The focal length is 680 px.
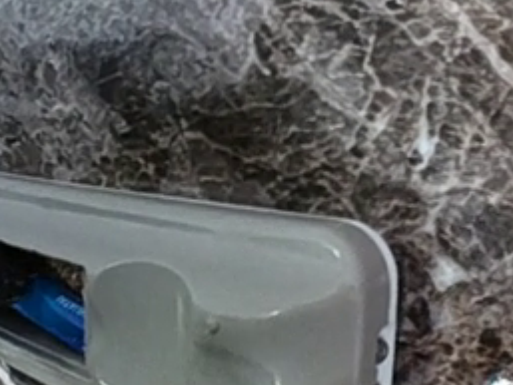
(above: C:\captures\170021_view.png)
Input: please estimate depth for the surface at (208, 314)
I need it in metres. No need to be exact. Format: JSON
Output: {"answer_m": 0.11}
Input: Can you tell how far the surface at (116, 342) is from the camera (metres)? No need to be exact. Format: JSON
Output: {"answer_m": 0.13}
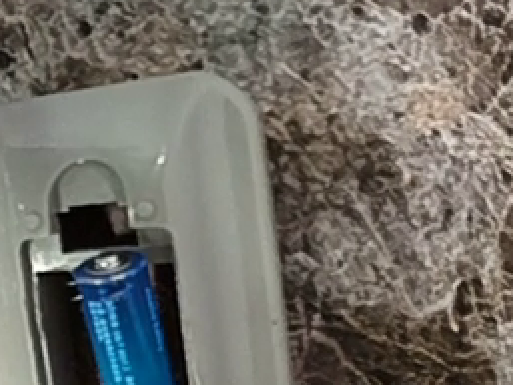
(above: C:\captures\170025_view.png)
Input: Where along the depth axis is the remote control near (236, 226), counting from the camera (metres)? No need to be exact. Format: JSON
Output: {"answer_m": 0.10}
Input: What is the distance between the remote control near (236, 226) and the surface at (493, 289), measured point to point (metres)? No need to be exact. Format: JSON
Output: {"answer_m": 0.05}
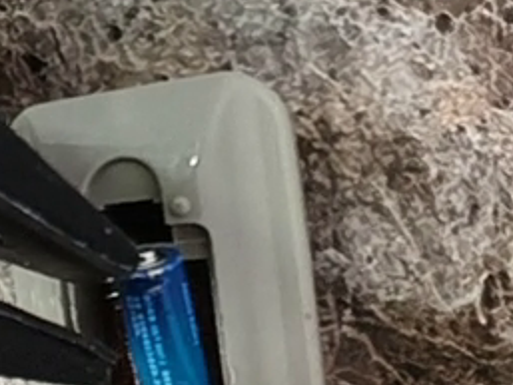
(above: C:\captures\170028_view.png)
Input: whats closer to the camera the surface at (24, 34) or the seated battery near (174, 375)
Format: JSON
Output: {"answer": "seated battery near (174, 375)"}
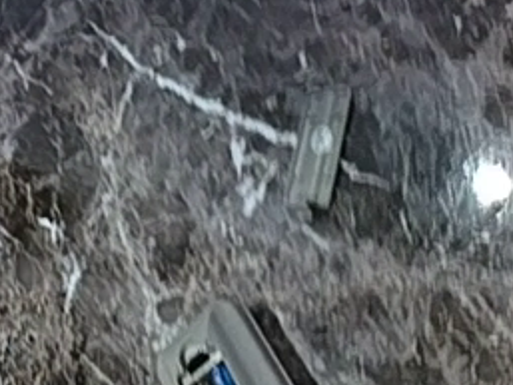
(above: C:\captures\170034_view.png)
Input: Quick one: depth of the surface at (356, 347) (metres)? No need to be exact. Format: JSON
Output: {"answer_m": 0.26}
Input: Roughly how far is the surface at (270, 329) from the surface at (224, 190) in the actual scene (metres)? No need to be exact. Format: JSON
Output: {"answer_m": 0.08}
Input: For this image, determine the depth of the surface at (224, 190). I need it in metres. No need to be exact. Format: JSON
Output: {"answer_m": 0.33}
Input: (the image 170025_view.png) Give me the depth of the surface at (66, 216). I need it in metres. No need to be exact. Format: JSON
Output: {"answer_m": 0.10}
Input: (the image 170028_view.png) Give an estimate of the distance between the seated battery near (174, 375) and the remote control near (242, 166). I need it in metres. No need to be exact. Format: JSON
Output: {"answer_m": 0.03}
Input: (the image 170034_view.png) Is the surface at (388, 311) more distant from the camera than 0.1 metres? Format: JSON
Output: {"answer": true}
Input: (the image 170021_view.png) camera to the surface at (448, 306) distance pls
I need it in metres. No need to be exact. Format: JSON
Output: {"answer_m": 0.11}
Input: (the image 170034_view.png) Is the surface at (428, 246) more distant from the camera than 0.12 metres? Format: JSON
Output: {"answer": true}
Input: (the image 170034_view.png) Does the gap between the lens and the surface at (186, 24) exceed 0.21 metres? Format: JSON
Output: {"answer": true}
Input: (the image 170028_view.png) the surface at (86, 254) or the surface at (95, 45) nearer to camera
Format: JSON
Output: {"answer": "surface at (86, 254)"}
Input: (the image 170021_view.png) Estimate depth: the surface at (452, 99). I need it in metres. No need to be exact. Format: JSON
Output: {"answer_m": 0.10}
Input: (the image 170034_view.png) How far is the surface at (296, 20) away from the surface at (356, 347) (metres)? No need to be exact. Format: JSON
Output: {"answer_m": 0.17}
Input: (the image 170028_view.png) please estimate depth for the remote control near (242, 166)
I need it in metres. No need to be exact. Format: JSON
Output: {"answer_m": 0.10}
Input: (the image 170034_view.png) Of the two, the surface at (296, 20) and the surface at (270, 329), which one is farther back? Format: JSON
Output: {"answer": "surface at (296, 20)"}
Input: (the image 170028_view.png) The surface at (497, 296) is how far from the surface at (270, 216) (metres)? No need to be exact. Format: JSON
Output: {"answer_m": 0.04}
